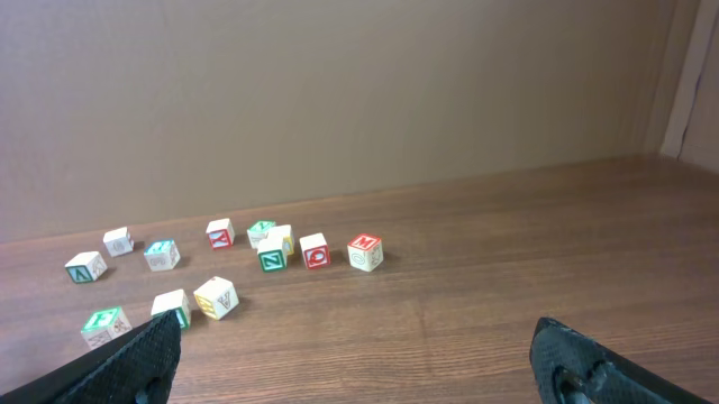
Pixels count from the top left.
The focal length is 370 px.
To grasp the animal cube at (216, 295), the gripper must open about 41 mm.
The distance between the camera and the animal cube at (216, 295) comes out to 381 mm.
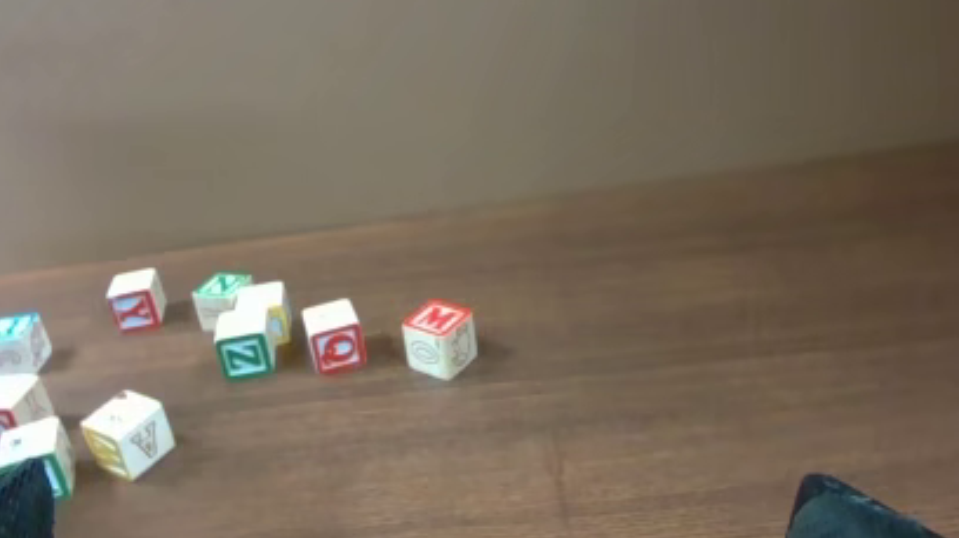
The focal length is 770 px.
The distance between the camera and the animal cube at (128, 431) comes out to 381 mm.
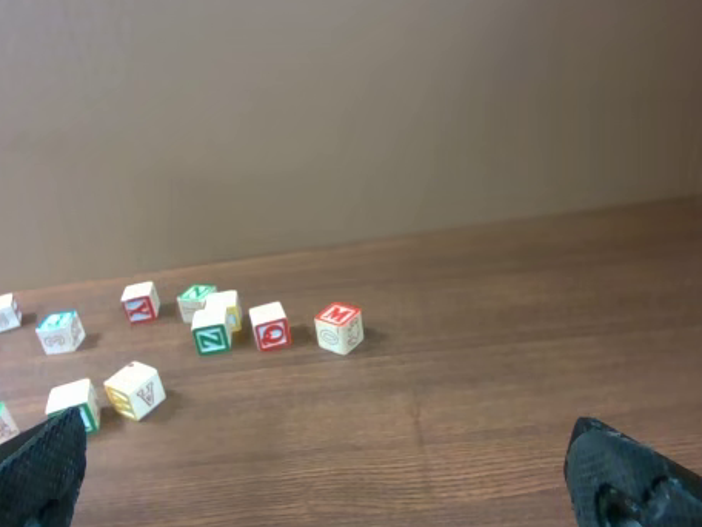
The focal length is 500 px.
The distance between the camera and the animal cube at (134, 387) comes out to 381 mm.
